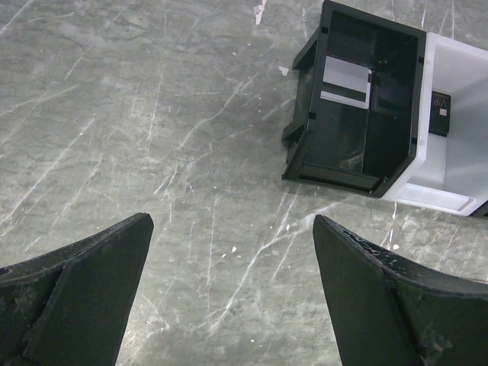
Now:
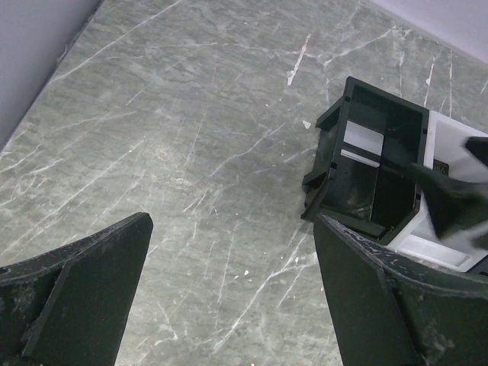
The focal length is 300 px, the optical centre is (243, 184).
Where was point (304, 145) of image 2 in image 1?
[283, 96]
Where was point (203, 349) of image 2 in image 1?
[198, 334]
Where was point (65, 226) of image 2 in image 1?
[23, 231]
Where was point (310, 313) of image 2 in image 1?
[308, 281]
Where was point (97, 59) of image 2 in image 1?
[18, 25]
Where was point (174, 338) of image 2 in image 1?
[167, 327]
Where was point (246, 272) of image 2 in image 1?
[234, 249]
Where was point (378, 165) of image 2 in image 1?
[368, 105]
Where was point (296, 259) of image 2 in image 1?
[288, 227]
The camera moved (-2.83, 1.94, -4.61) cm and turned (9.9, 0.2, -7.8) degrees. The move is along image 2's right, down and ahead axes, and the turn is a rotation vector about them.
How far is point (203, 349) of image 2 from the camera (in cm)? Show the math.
Match in image 1: (198, 334)
Lens distortion: small
Corrected for the turn = (198, 334) rotated by (-9.9, -0.2, 7.8) degrees = (166, 397)
Parallax in y = 397 - 349 = 48 px
Pixels from centre = 397 - 184 = 213 px
Depth = (focal length * move down - pixels from centre * move ahead) / parallax = (300 * 1.94 - 213 * (-4.61)) / 48 = (582 - (-981.93)) / 48 = 1563.93 / 48 = 32.6 cm
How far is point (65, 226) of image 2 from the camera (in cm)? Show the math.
Match in image 1: (23, 231)
Lens distortion: small
Corrected for the turn = (23, 231) rotated by (-9.9, -0.2, 7.8) degrees = (6, 254)
Parallax in x = 6 - 65 = -59 px
Pixels from centre = 6 - 243 = -237 px
Depth = (focal length * move right - pixels from centre * move ahead) / parallax = (300 * (-2.83) - (-237) * (-4.61)) / (-59) = (-849 - 1092.57) / (-59) = -1941.57 / (-59) = 32.9 cm
